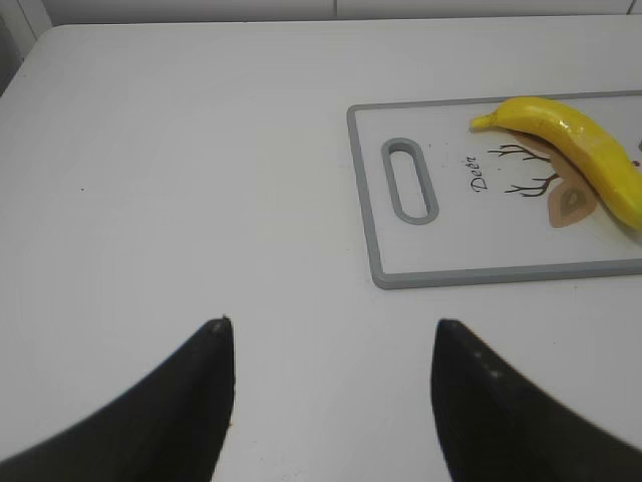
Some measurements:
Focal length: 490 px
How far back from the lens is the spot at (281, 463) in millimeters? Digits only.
314
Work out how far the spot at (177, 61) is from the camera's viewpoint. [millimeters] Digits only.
597
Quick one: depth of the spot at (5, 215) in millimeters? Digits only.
445
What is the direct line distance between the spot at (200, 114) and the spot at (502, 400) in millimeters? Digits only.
502
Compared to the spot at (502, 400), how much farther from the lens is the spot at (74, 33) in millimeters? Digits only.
555
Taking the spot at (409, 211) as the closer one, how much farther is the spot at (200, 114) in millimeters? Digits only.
93
